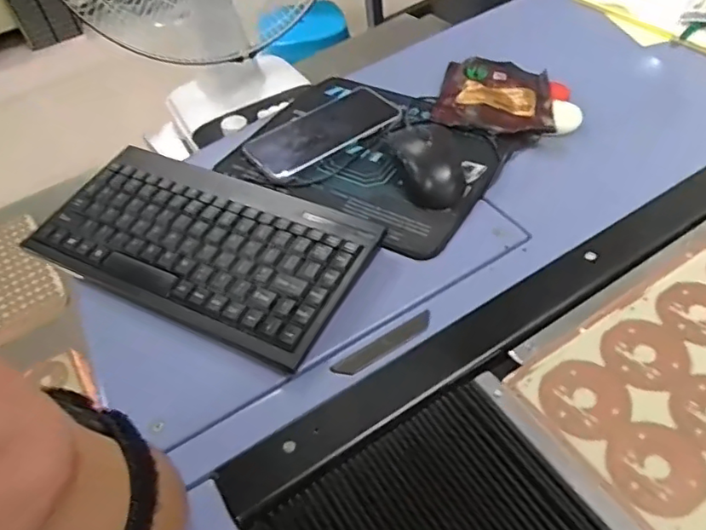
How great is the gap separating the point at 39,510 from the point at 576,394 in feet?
1.142

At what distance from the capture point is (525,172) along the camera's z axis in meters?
0.533

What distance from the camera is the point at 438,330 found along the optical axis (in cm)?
43.0

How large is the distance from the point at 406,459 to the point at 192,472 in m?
0.138

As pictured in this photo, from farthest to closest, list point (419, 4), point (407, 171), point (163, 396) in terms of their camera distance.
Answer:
point (419, 4), point (407, 171), point (163, 396)

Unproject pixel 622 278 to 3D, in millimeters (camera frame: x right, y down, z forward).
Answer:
(211, 10, 441)

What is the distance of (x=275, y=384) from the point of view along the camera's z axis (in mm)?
410

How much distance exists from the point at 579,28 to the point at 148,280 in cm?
58.7

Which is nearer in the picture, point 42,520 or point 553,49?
point 42,520

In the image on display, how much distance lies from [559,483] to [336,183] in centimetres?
32.8

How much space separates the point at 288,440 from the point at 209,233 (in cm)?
19.3

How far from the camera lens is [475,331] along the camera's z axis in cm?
42.4

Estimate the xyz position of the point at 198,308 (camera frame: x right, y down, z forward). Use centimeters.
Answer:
(-11.9, 3.3, 44.2)

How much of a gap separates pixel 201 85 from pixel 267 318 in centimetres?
78.4

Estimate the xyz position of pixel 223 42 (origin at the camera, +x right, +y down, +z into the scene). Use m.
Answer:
(-0.246, -0.424, 1.090)

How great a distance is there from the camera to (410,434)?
371 mm

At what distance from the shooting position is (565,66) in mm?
661

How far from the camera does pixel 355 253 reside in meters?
0.449

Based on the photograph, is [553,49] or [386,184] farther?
[553,49]

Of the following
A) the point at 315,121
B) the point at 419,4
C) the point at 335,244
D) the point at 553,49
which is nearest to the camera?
the point at 335,244

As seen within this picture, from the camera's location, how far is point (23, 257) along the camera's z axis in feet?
2.968

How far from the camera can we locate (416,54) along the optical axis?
2.341ft

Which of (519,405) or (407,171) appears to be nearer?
(519,405)
